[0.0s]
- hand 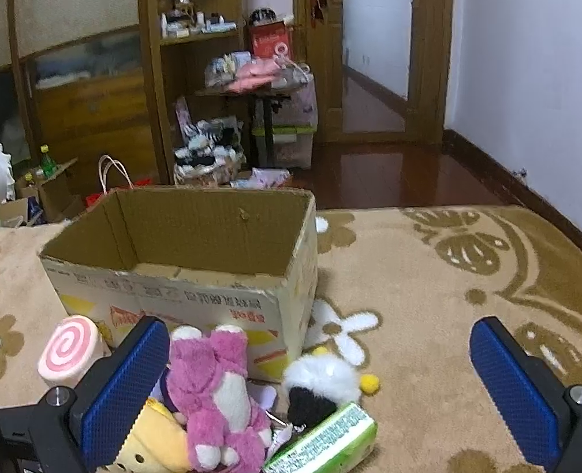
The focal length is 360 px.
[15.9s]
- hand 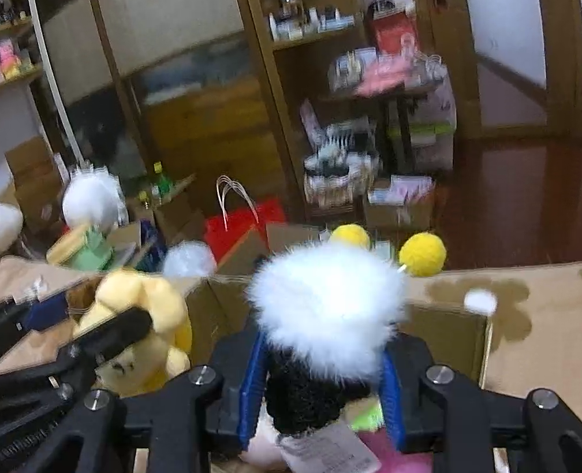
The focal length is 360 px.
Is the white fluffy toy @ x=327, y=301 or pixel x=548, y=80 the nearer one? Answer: The white fluffy toy @ x=327, y=301
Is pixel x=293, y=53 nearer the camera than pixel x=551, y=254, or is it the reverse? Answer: Pixel x=551, y=254
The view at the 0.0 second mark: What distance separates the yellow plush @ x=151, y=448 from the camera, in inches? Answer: 7.3 in
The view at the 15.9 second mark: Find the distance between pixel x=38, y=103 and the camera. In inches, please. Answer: 60.0 in
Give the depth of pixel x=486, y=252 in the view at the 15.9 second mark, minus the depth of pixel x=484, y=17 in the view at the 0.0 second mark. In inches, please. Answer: -14.4 in
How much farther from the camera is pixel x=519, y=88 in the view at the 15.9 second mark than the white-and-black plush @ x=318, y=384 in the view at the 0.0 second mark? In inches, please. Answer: 48.9 in
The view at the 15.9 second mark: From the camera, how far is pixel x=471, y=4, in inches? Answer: 52.1 in
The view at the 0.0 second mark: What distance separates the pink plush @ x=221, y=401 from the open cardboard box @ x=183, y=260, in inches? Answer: 9.6 in
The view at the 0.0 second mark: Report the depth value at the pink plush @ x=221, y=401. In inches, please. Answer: 8.3 in
